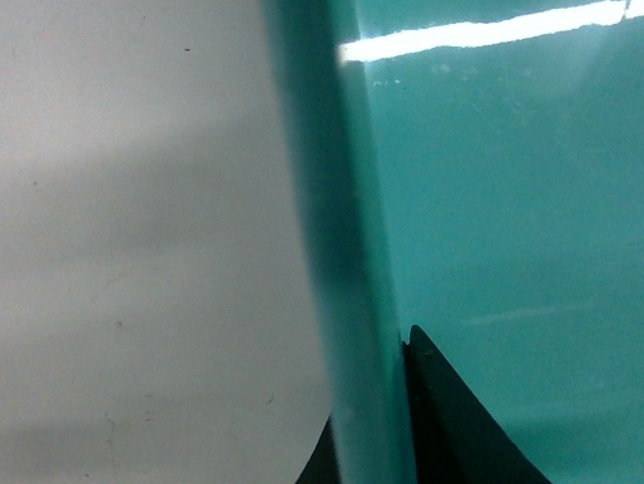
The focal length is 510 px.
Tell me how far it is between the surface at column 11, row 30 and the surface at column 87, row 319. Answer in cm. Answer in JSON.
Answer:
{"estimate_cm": 8.1}
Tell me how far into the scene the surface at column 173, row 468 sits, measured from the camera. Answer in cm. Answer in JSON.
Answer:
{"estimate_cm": 16.1}
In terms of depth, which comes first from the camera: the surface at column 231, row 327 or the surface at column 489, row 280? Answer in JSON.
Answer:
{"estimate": "surface at column 489, row 280"}
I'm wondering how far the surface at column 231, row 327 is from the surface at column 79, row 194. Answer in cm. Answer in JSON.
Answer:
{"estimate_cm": 5.6}
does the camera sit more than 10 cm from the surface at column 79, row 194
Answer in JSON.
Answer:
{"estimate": true}
